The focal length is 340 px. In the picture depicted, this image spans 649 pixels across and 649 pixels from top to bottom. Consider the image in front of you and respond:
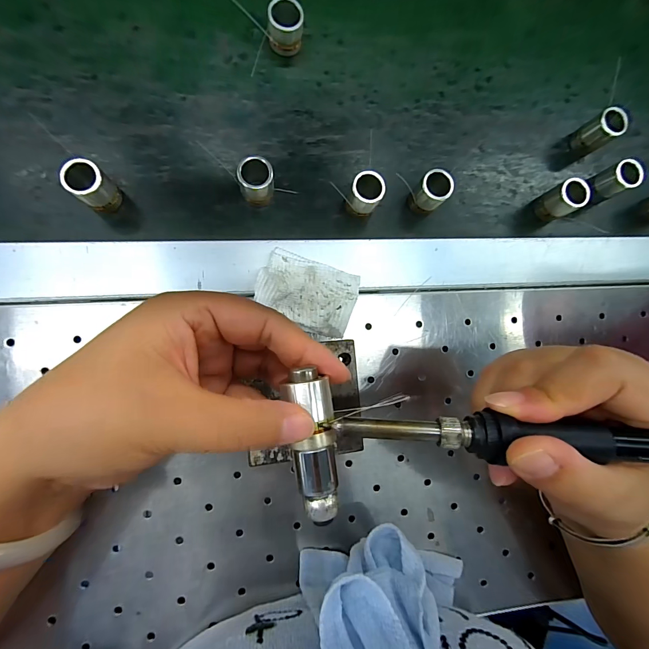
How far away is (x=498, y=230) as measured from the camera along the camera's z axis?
0.286 metres

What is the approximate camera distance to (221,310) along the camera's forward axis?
0.493 feet

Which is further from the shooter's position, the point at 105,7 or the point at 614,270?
the point at 614,270

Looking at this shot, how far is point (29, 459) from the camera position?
0.128 metres

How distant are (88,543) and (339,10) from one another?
1.427 feet

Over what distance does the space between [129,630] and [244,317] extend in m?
0.236

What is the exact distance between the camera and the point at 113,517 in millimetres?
229

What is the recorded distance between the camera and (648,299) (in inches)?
11.72

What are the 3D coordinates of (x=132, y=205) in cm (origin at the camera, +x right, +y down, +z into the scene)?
(-14.1, -8.7, 25.0)

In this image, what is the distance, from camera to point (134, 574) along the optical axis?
0.227 meters

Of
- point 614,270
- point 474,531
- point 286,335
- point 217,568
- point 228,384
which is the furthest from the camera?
point 614,270

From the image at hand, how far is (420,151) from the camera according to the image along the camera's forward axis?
273 millimetres

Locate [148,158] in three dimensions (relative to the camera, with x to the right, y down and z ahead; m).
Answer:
(-0.128, -0.121, 0.246)

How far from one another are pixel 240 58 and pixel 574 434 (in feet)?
1.050

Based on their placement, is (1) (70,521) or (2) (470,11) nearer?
(1) (70,521)

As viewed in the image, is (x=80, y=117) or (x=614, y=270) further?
(x=614, y=270)

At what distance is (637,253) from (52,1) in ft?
1.642

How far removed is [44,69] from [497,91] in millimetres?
346

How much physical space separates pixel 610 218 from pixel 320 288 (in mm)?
276

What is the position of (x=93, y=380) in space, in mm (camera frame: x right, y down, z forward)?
(-87, 21, 127)

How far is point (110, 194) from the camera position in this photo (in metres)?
0.230

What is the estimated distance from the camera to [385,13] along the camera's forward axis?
0.279 metres

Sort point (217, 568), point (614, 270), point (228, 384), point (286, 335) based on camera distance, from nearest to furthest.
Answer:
point (286, 335) < point (228, 384) < point (217, 568) < point (614, 270)
